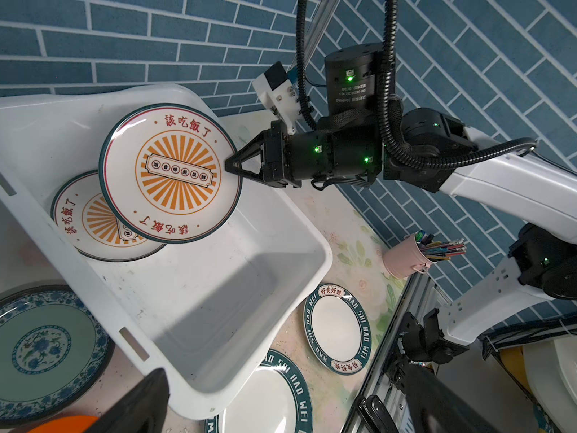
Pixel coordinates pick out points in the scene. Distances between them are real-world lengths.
Distance of the point at (553, 181) relative to the point at (158, 209)? 43.4 cm.
Which is closer: the point at (155, 113), the point at (155, 59)? The point at (155, 113).
Is the point at (158, 209) nearer the camera than the point at (352, 58), or is it the reverse? The point at (352, 58).
Report the point-to-point distance between the point at (352, 58) and the point at (230, 375). 32.6 cm.
